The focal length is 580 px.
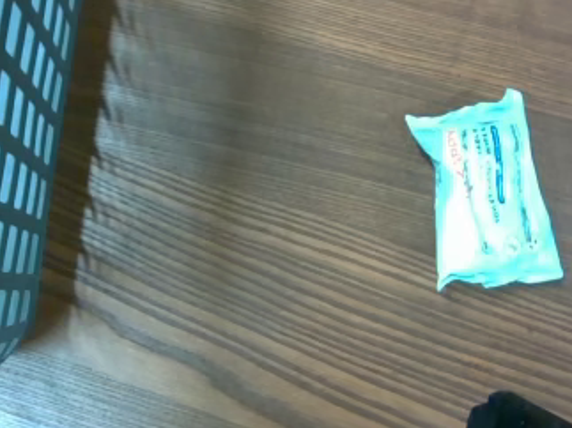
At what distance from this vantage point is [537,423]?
87mm

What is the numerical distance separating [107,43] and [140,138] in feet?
0.270

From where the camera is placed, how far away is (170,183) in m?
0.413

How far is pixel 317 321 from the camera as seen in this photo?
0.400 metres

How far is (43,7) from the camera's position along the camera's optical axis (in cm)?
31.7

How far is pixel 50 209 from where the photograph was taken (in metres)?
0.391

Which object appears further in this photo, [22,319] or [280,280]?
[280,280]

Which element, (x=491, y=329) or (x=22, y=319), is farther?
(x=491, y=329)

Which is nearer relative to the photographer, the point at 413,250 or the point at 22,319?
the point at 22,319

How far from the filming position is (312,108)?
42.4 cm

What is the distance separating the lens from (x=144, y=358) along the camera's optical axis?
0.392m

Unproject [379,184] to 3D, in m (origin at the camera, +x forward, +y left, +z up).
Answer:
(0.416, -0.064, 0.020)

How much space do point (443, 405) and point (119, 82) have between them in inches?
12.73

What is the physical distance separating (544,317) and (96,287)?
30.5cm

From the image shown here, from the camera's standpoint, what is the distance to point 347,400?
1.286ft

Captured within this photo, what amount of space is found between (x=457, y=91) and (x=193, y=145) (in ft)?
0.630

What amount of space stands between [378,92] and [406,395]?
0.692 ft

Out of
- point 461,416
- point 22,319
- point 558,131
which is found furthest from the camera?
point 558,131

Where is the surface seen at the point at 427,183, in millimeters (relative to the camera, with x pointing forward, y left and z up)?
(417, -97, 21)

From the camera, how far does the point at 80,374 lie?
39.0 cm

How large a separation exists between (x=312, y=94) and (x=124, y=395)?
0.253m

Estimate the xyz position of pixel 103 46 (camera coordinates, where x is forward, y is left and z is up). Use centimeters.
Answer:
(42.9, 14.0, 12.9)

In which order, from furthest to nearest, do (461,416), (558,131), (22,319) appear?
(558,131), (461,416), (22,319)
